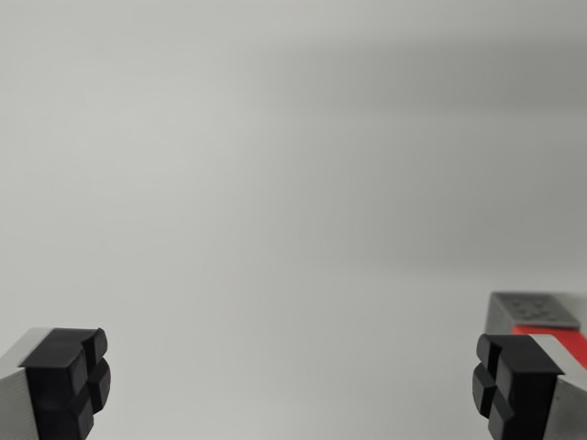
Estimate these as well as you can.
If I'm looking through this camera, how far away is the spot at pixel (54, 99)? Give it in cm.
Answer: Somewhere near 38.7 cm.
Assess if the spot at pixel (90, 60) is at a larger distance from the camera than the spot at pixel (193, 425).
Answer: No
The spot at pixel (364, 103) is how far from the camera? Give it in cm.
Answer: About 37.8 cm.
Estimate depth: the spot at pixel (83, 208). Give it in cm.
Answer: The camera is 41.3 cm from the spot at pixel (83, 208).
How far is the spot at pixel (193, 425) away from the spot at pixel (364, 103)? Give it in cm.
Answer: About 36.0 cm apart.
